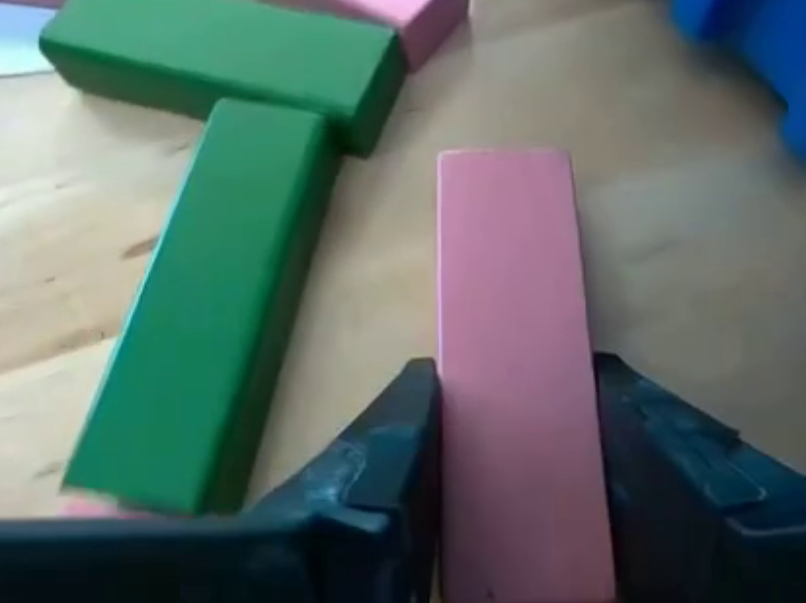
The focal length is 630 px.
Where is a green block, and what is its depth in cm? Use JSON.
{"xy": [176, 420], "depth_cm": 9.3}
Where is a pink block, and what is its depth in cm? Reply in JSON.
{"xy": [527, 543], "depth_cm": 8.8}
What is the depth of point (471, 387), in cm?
9.6
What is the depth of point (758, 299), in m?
0.106
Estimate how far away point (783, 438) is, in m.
0.097
